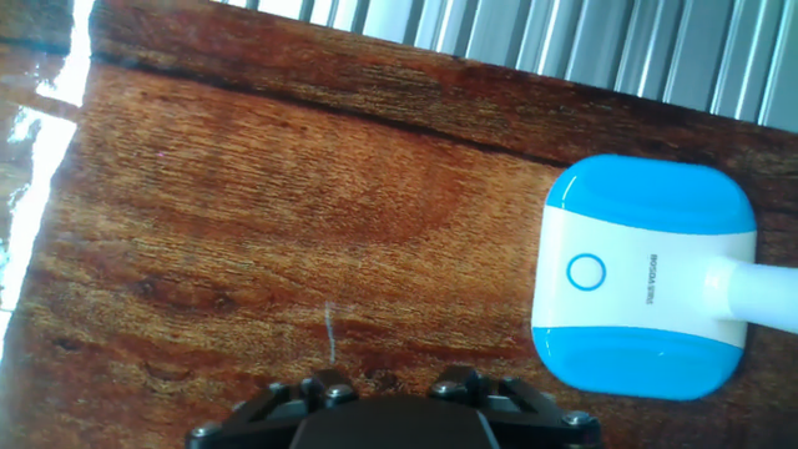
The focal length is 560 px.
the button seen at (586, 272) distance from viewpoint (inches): 16
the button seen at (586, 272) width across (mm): 26
